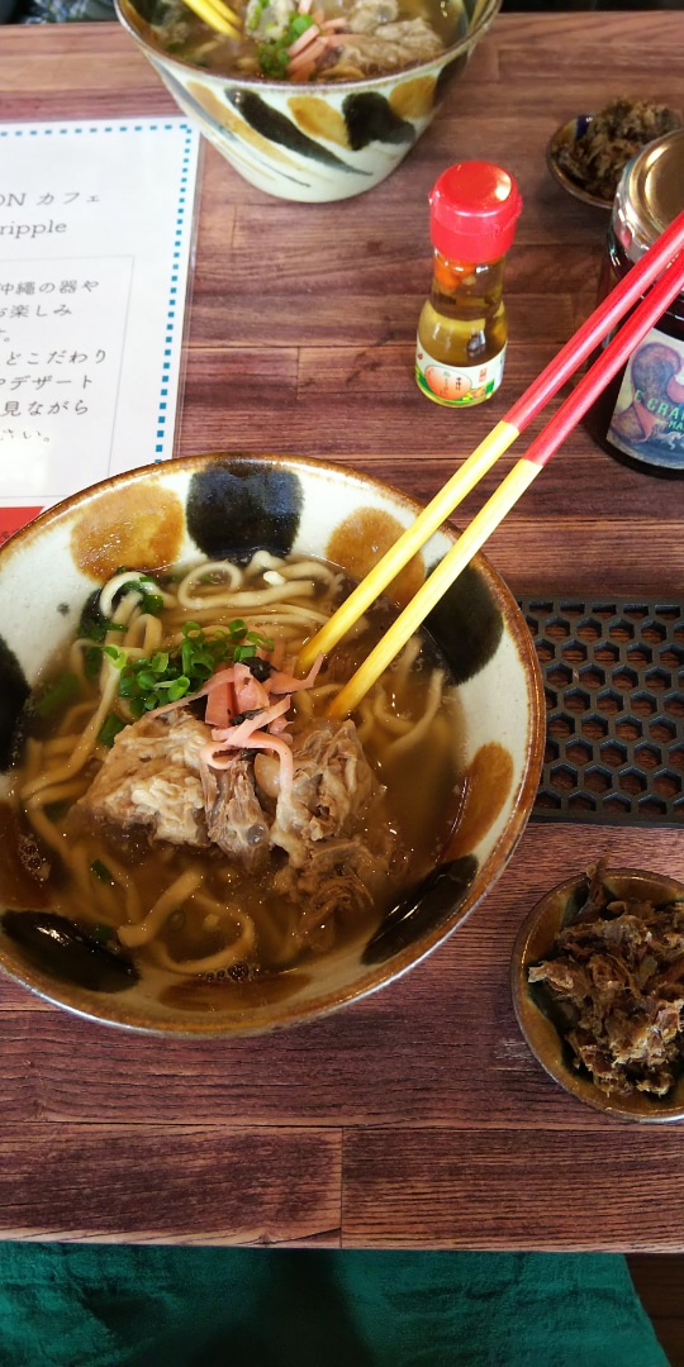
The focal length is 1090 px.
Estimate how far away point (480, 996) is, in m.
0.355
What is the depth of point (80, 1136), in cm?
34.2
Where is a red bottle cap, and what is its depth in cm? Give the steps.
Pixel: (474, 212)
Endpoints: (464, 260), (483, 161)
Apparent size = √((483 - 464)² + (260 - 161)²) = 101 px
Real size ≈ 3.7 cm
Distance = focal length × real size / apparent size = 1090 × 3.7 / 101 = 39.9 cm
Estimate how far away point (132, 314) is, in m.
0.504
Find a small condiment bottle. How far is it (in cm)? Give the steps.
Pixel: (465, 285)
Endpoints: (455, 408), (479, 161)
Apparent size = √((479 - 455)² + (408 - 161)²) = 248 px
Real size ≈ 10.0 cm
Distance = focal length × real size / apparent size = 1090 × 10.0 / 248 = 44.0 cm
